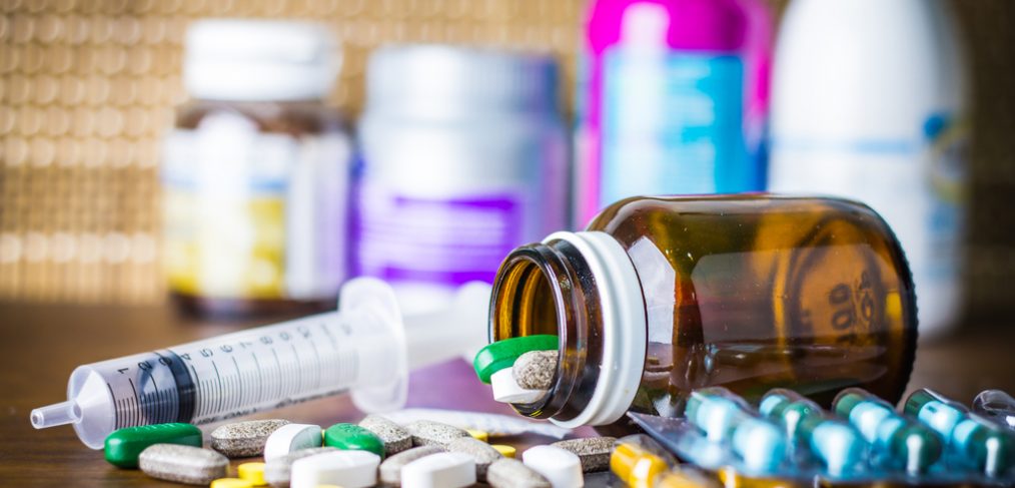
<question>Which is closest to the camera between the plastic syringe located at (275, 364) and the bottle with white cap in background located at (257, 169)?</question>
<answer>plastic syringe</answer>
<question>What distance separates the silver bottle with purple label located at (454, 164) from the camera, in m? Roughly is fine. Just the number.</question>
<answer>0.44</answer>
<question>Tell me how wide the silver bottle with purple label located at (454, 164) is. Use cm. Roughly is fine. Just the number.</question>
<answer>7</answer>
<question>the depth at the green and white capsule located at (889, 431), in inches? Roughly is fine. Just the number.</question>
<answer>12</answer>
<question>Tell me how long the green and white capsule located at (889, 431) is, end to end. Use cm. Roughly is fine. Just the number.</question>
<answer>2</answer>
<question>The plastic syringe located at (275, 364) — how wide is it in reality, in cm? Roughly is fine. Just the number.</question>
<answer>2</answer>
